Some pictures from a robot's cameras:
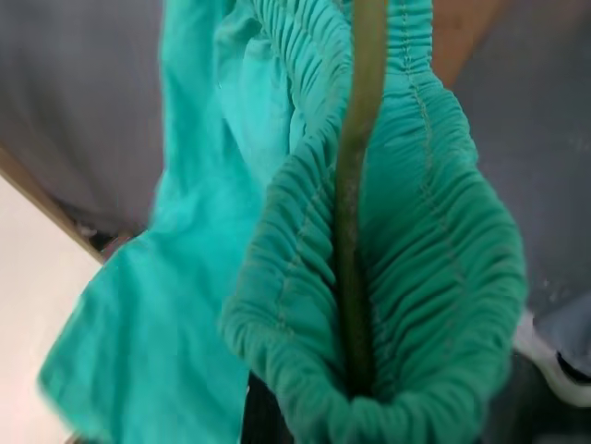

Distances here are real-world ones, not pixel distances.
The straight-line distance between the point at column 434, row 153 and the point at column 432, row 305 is 3.4 cm.
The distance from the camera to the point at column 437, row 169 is 7.8 cm.
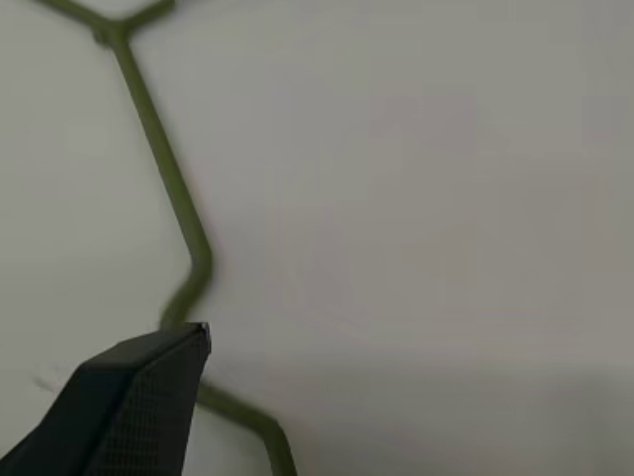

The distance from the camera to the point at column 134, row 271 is 13.6 cm.
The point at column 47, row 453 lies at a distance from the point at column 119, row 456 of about 0.8 cm.
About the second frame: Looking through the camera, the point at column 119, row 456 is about 6.9 cm away.
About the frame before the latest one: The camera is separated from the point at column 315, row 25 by 9.8 cm.
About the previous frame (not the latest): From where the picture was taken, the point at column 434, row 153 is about 8.1 cm away.
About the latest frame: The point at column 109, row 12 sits 17.5 cm from the camera.
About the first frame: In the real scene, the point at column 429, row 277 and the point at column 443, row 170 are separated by 2.3 cm, point to point.
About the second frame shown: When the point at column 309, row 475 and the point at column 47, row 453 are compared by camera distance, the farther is the point at column 309, row 475.
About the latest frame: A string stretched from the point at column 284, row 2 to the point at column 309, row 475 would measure 13.2 cm.
